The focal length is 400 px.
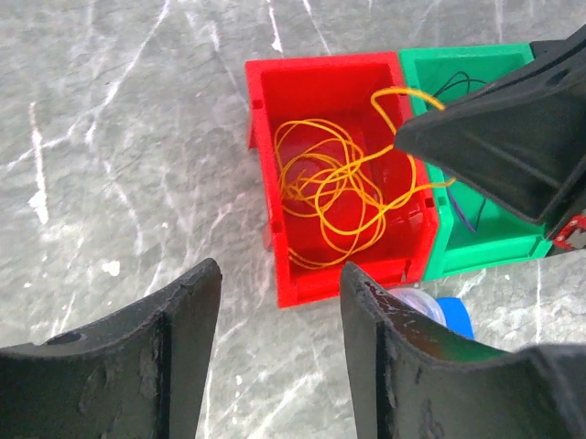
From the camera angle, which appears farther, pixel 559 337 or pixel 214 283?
pixel 559 337

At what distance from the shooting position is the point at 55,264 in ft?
1.023

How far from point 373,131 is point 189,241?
185mm

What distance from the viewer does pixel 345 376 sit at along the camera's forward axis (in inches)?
12.99

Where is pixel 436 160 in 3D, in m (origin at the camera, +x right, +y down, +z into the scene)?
(0.074, -0.030, 0.202)

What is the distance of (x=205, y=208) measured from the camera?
1.112 ft

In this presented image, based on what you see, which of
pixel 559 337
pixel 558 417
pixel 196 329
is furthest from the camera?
pixel 559 337

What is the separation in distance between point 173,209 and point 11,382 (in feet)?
0.982

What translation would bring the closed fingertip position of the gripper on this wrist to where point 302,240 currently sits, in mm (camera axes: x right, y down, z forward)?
(13, 0, 194)

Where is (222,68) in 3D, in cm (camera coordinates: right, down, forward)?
(-6.6, -14.0, 36.7)

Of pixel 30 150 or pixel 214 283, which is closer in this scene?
pixel 214 283

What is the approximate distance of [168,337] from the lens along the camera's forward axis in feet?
0.290

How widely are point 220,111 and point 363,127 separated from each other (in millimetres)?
132

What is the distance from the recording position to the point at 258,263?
33.7 centimetres

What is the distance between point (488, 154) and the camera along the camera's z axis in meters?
0.184

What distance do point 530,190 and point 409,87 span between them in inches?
6.00

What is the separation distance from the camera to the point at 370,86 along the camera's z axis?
334 mm

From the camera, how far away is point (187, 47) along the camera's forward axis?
14.39 inches

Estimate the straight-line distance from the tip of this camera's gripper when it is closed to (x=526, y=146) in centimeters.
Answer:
12.0

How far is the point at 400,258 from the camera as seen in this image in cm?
32.4

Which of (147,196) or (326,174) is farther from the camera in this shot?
(326,174)

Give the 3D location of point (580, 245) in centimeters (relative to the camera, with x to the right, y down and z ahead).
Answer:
(12.2, 1.1, 16.4)

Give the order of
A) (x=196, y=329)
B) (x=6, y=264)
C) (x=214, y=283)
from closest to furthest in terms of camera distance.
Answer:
(x=196, y=329), (x=214, y=283), (x=6, y=264)

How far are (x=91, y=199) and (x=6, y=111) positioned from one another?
104mm

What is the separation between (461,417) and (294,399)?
29.6 cm

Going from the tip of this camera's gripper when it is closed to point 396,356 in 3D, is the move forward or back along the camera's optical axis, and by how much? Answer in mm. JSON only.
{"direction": "back", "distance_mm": 80}

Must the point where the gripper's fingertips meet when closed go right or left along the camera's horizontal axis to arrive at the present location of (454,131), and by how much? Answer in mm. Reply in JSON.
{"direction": "right", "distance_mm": 82}
